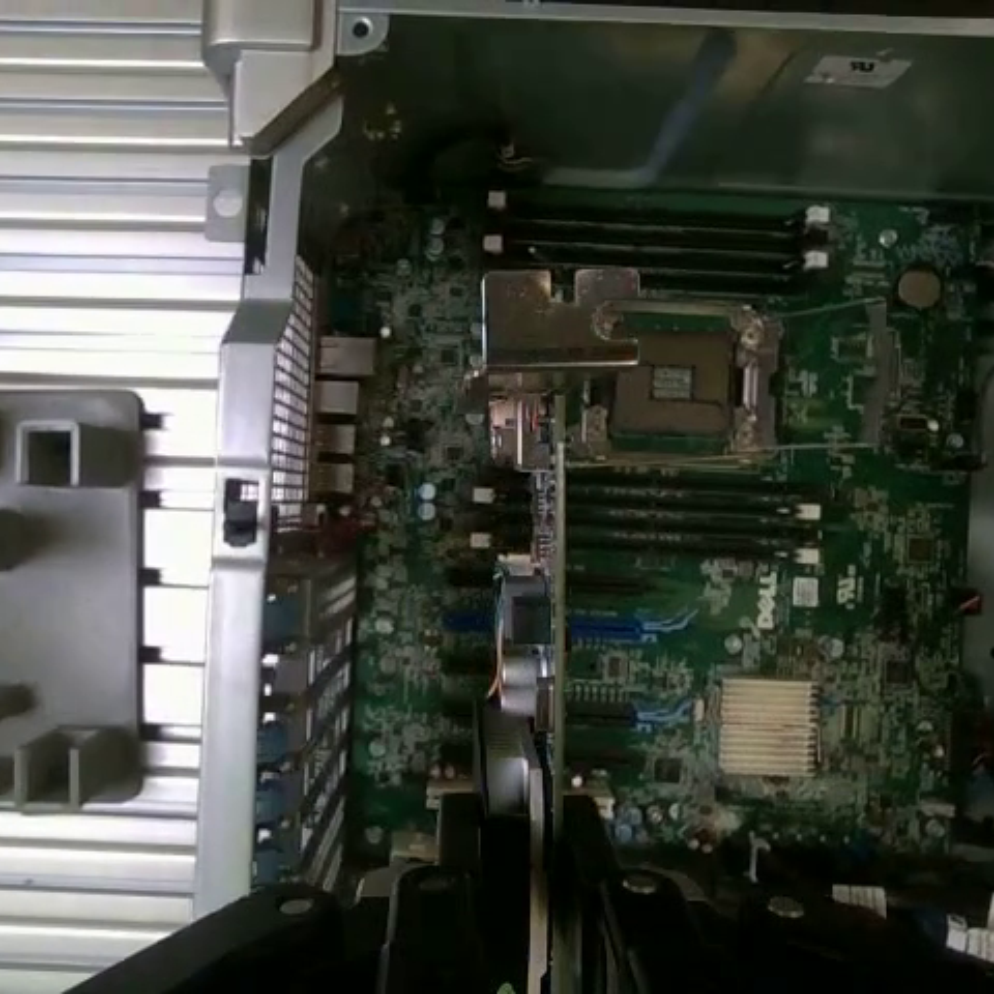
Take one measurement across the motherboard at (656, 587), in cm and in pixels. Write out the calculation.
Actual span ≈ 30.5 cm
Edges: (652, 195), (660, 846)
Span in pixels = √((660 - 652)² + (846 - 195)²) = 651 px
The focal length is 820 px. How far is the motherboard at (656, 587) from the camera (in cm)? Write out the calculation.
Depth = focal length · actual span / span in pixels = 820 · 30.5 / 651 = 38.4 cm
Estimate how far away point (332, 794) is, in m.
0.349
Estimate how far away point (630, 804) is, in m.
0.380
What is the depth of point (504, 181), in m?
0.374
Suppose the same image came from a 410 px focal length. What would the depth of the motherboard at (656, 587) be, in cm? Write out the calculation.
Depth = focal length · actual span / span in pixels = 410 · 30.5 / 651 = 19.2 cm
